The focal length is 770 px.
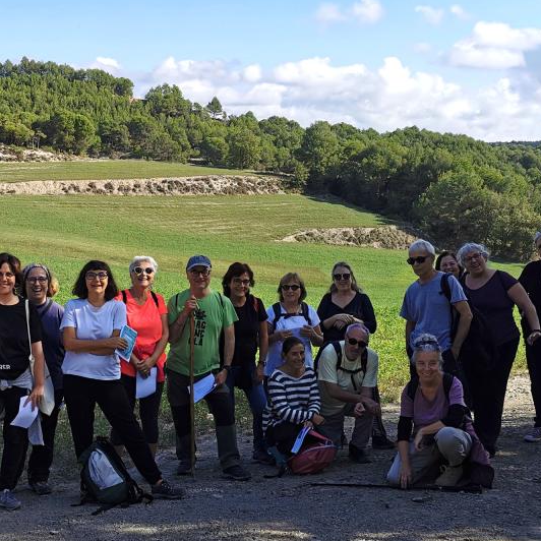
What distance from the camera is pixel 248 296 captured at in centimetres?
777

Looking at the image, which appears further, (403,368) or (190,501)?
(403,368)

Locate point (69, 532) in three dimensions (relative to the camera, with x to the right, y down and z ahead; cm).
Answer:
(-144, 188, 538)

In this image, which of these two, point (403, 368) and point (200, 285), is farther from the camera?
point (403, 368)

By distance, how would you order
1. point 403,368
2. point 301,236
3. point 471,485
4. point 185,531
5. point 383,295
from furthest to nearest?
point 301,236 > point 383,295 > point 403,368 > point 471,485 > point 185,531

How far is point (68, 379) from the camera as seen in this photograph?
6.17 meters

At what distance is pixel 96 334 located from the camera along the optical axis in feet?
20.2

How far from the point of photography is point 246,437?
887 cm

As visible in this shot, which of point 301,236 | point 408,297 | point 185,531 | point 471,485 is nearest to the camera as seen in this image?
point 185,531

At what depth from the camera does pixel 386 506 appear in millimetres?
5945

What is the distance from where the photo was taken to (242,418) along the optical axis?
980 centimetres

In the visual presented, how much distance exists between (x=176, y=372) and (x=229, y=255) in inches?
1768

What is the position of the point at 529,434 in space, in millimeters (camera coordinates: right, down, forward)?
(2730, 1739, 8232)

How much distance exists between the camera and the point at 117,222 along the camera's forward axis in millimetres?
61968

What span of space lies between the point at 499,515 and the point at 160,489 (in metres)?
2.65

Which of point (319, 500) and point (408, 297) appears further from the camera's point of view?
point (408, 297)

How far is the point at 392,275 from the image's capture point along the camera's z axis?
4937cm

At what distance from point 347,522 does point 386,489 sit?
3.07ft

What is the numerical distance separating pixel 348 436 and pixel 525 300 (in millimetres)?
2634

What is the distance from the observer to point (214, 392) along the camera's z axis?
7043mm

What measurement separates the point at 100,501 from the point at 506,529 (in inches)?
121

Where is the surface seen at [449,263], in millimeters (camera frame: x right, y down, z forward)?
(1994, -70, 8672)

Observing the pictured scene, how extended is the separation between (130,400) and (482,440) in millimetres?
3378
